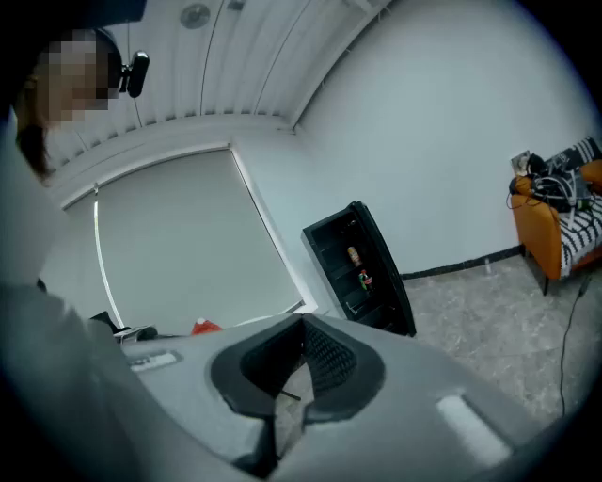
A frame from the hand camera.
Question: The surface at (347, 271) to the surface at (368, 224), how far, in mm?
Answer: Approx. 429 millimetres

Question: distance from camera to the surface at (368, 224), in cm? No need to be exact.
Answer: Approx. 82 centimetres

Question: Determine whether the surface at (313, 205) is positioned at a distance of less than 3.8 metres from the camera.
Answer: Yes

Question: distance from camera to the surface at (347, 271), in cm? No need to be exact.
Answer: Approx. 108 centimetres

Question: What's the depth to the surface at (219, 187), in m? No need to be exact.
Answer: Approx. 1.33 metres

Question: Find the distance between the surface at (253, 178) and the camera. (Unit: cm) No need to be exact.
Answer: Approx. 136 centimetres

